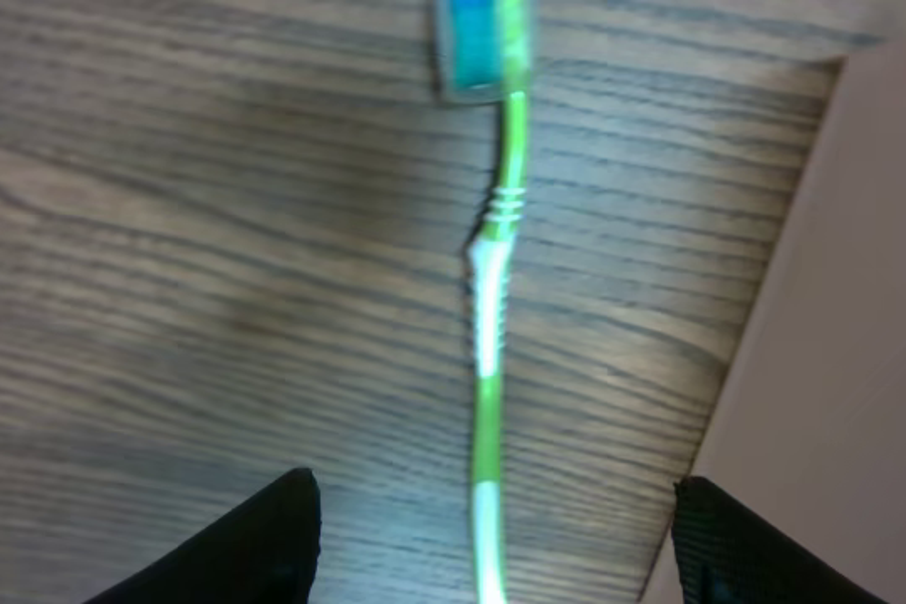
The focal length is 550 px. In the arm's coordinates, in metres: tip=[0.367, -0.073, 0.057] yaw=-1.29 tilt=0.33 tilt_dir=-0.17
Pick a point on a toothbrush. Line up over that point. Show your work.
Toothbrush: at (484, 67)
Going straight down, the gripper lands at: (466, 385)
Gap right in the image ≈ 0.004 m
Gap up in the image ≈ 0.087 m
Image right, in the arm's axes = (cos(yaw), sin(yaw)) = (cos(-1.29), sin(-1.29)) = (0.277, -0.961)
Image up, in the arm's axes = (-sin(yaw), cos(yaw)) = (0.961, 0.277)
Move = gap right × image right + gap up × image up = 0.004 × (0.277, -0.961) + 0.087 × (0.961, 0.277) = (0.085, 0.020) m
Target = tip + move = (0.367, -0.073) + (0.085, 0.020) = (0.452, -0.053) m
Length of the move = √(0.085² + 0.020²) = 0.087 m
Lined up to begin with (within 0.02 m)? 0.087 ≥ 0.02, so no
